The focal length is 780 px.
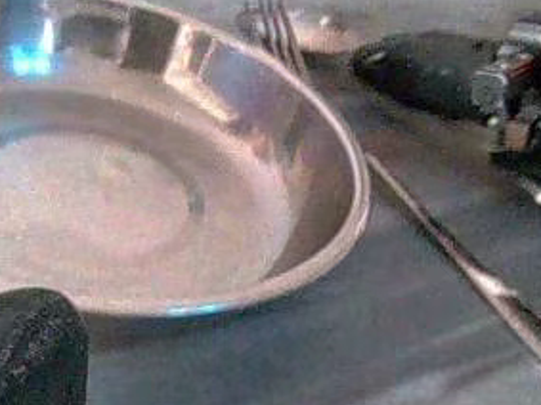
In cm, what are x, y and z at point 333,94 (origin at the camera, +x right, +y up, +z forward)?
(2.9, 4.8, 35.7)

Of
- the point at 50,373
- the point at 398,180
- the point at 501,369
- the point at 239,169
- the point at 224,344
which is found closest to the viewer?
the point at 50,373

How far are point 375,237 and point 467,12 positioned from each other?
0.286 meters

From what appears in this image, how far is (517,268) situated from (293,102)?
0.346 feet

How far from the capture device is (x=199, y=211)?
25.4 centimetres

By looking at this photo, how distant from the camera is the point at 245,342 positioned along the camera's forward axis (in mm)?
221

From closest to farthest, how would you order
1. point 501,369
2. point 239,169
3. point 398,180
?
point 501,369, point 239,169, point 398,180

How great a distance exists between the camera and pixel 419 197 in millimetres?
310

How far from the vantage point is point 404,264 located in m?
0.273

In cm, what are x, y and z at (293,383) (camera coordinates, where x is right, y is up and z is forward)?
(0.7, -5.1, 21.4)

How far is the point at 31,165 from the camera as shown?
248mm

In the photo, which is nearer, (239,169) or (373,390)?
(373,390)

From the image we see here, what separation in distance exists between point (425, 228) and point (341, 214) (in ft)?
0.221

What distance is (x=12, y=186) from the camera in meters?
0.238

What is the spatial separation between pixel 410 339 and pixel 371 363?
2.1 cm

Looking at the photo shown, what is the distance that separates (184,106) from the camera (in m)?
0.292

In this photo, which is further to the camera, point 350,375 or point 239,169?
point 239,169

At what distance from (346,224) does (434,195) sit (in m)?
0.103

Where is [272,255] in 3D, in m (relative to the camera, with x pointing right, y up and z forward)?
(0.001, -0.017, 0.242)

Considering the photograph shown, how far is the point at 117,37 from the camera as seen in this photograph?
0.292m

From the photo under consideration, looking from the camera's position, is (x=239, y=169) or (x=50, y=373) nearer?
(x=50, y=373)

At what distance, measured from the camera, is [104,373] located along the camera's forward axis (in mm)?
197

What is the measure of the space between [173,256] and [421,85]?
15.3 cm
